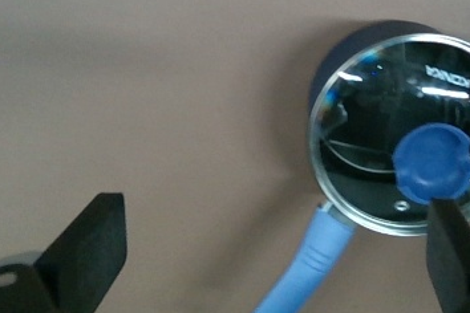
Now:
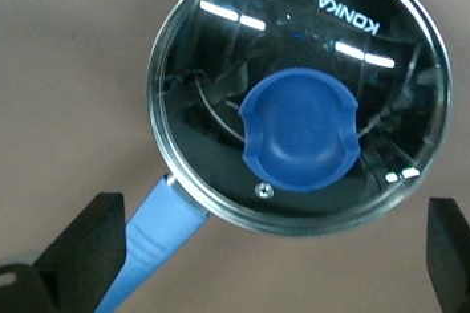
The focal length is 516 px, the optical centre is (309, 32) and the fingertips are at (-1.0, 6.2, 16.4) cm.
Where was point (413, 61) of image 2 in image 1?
out of view
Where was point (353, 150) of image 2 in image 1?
out of view
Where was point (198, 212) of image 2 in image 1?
[347, 228]
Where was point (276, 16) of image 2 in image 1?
[397, 84]
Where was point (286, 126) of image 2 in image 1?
[423, 162]
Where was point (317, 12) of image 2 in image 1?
[426, 78]
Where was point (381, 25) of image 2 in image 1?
out of view
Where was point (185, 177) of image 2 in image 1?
[340, 204]
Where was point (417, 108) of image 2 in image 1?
out of view
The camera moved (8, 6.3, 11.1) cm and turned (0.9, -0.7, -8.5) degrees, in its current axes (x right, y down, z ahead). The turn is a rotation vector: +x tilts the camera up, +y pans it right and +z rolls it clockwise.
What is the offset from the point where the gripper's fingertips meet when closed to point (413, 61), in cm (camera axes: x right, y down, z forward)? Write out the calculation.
In image 1: out of view, so can't triangulate
Depth by eye ≈ 28.2 cm
Right of the camera = (x − centre x) × depth / focal length = (413 − 309) × 28.2 / 516 = 5.7 cm
Down from the camera = (y − centre y) × depth / focal length = (61 − 32) × 28.2 / 516 = 1.6 cm
Offset = (right, down, depth) − fingertips = (5.7, 1.6, 28.2) − (-1.0, 6.2, 16.4) = (6.7, -4.6, 11.8) cm
Between the fingers? no
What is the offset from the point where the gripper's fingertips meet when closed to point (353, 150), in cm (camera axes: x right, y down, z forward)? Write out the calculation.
In image 1: out of view, so can't triangulate
Depth by eye ≈ 24.5 cm
Right of the camera = (x − centre x) × depth / focal length = (353 − 309) × 24.5 / 516 = 2.1 cm
Down from the camera = (y − centre y) × depth / focal length = (150 − 32) × 24.5 / 516 = 5.6 cm
Offset = (right, down, depth) − fingertips = (2.1, 5.6, 24.5) − (-1.0, 6.2, 16.4) = (3.1, -0.6, 8.1) cm
Between the fingers? no
